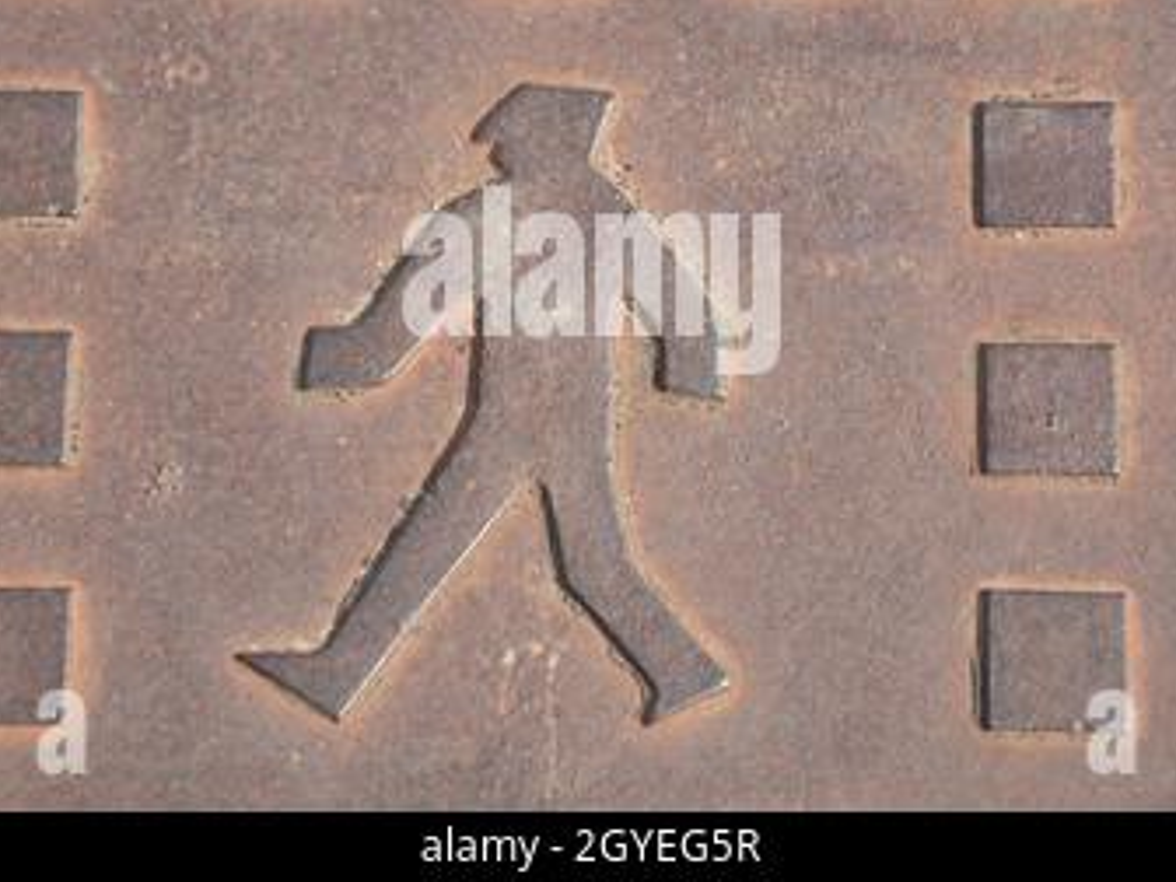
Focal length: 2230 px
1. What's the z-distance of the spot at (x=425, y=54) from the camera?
About 0.417 m.
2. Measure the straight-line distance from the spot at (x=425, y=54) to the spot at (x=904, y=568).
The distance is about 0.131 m.
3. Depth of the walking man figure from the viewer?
Its depth is about 0.412 m.
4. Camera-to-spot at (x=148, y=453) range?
Roughly 0.413 m.
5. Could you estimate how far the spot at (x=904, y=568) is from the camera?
Estimated at 0.412 m.
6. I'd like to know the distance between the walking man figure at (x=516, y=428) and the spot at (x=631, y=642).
Estimated: 0.045 m.
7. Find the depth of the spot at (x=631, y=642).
Approximately 0.411 m.
